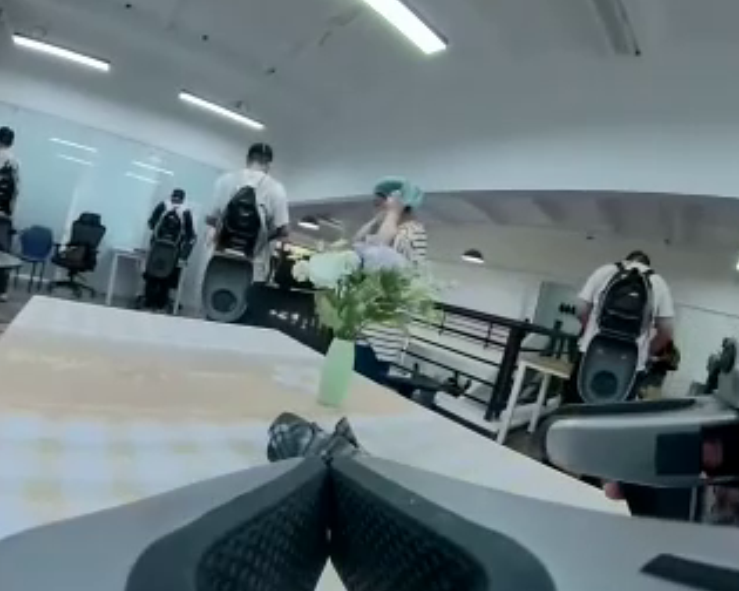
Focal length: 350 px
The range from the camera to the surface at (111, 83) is 4.0 m.
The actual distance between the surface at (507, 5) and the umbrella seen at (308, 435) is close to 3.7 m.
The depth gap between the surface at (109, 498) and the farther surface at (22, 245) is 3.2 m.
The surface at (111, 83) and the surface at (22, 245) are 2.8 m apart.
